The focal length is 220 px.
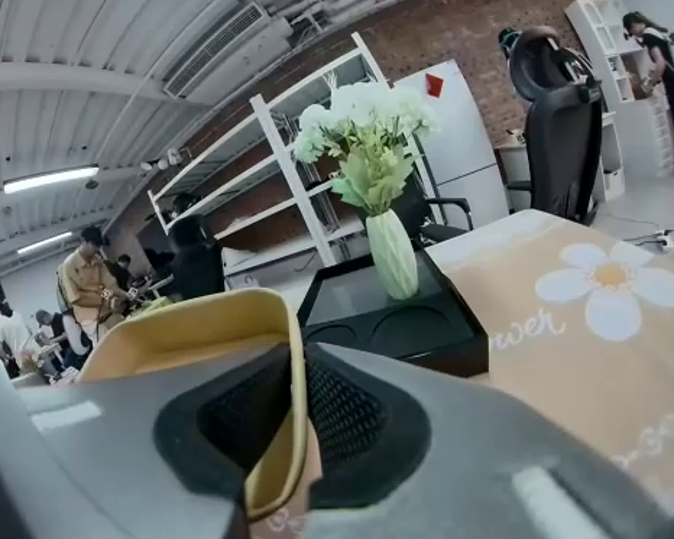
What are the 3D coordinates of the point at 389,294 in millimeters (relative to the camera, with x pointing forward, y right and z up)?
(323, 77, -36)

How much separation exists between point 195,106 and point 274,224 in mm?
2035

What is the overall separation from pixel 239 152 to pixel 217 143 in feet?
1.933

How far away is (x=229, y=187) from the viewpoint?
188.5 centimetres

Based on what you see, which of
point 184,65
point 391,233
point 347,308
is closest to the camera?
point 391,233

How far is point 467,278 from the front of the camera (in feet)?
1.030

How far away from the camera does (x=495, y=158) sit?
1383 mm

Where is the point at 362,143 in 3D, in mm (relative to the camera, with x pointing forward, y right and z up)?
(214, 31, 134)

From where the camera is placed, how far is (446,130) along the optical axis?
135.9 centimetres

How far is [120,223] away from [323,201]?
4827 mm

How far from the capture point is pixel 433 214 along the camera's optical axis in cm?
163.6

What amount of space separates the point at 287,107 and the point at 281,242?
1569mm

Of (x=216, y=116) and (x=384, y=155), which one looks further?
(x=216, y=116)

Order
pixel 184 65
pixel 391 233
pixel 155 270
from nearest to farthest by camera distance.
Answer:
pixel 391 233 < pixel 184 65 < pixel 155 270

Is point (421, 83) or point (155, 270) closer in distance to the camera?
point (421, 83)

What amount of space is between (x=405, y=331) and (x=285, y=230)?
8.319ft

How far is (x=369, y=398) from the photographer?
0.244 feet

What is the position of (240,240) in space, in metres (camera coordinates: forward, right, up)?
(2.790, -1.316, 0.380)

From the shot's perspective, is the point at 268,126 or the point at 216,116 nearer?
the point at 268,126

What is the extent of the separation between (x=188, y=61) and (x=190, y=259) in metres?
1.995

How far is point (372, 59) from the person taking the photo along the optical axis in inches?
46.21

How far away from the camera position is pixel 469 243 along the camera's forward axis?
39.9cm

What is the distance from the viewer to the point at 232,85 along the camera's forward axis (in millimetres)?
1770
